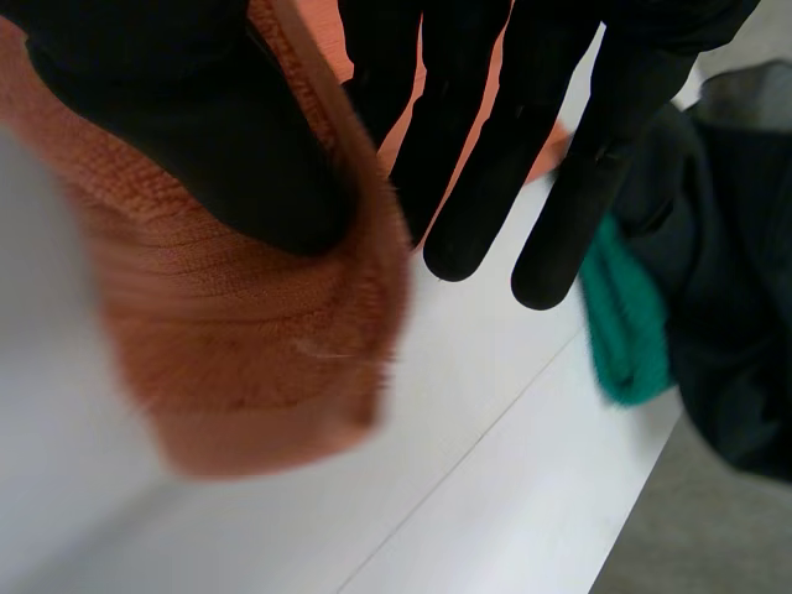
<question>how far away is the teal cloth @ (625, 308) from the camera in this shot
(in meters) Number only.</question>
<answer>0.300</answer>
